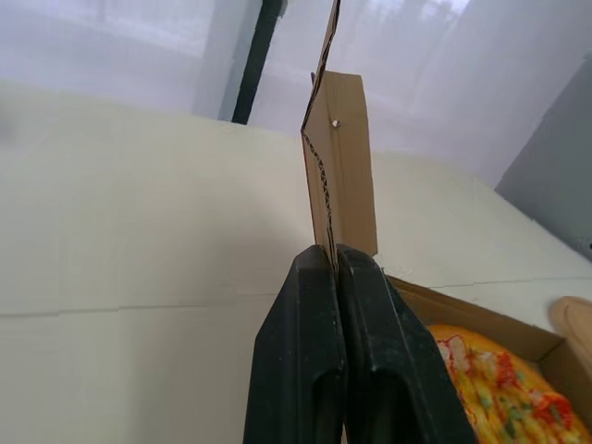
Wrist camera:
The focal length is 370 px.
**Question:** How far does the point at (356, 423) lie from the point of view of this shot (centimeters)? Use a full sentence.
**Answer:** The point at (356, 423) has a depth from the camera of 6.1 centimetres.

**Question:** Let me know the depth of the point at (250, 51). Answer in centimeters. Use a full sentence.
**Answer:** The distance from the camera to the point at (250, 51) comes out to 69.9 centimetres.

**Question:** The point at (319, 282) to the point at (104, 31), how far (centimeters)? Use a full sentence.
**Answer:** Going straight from the point at (319, 282) to the point at (104, 31) covers 70.2 centimetres.

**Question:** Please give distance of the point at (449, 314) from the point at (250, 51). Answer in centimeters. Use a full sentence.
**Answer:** Measured in 3D, the distance from the point at (449, 314) to the point at (250, 51) is 60.1 centimetres.

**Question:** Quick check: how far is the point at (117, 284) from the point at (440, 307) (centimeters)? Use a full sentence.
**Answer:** The distance of the point at (117, 284) from the point at (440, 307) is about 27.0 centimetres.

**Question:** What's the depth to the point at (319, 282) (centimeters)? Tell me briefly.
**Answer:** The point at (319, 282) sits 7.2 centimetres from the camera.

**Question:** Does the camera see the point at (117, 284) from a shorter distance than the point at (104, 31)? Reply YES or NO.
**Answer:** YES

